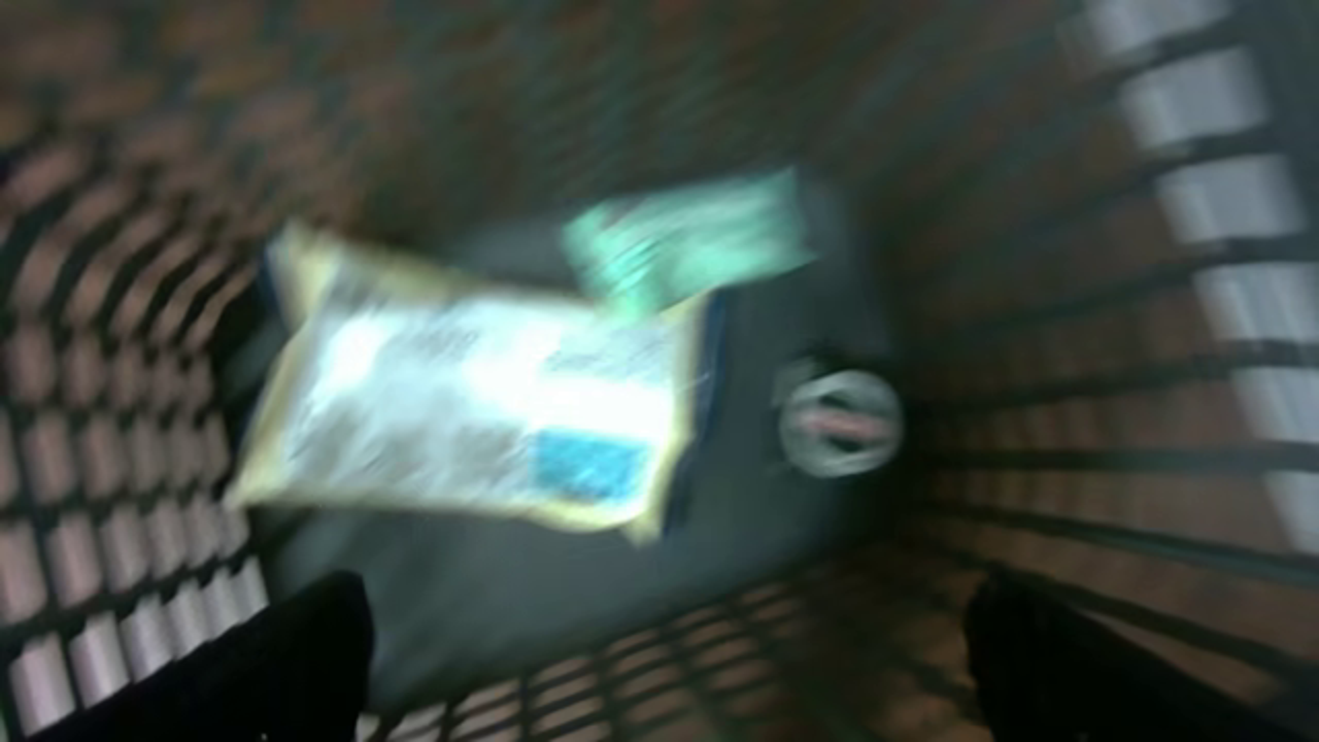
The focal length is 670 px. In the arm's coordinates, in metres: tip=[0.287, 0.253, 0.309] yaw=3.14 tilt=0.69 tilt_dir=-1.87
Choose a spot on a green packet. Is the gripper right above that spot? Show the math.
Green packet: at (666, 246)
Going straight down, the gripper lands at: (541, 533)
Offset right in the picture ≈ 0.066 m
Offset up in the picture ≈ 0.166 m
Picture right, in the arm's axes = (cos(yaw), sin(yaw)) = (cos(3.14), sin(3.14)) = (-1.000, 0.002)
Picture up, in the arm's axes = (-sin(yaw), cos(yaw)) = (-0.002, -1.000)
Move = offset right * picture right + offset up * picture up = 0.066 * (-1.000, 0.002) + 0.166 * (-0.002, -1.000) = (-0.066, -0.166) m
Target = tip + move = (0.287, 0.253) + (-0.066, -0.166) = (0.221, 0.087) m
Distance to move = sqrt((-0.066)^2 + (-0.166)^2) = 0.179 m
Lined up (within 0.02 m)? 0.179 >= 0.02, so no
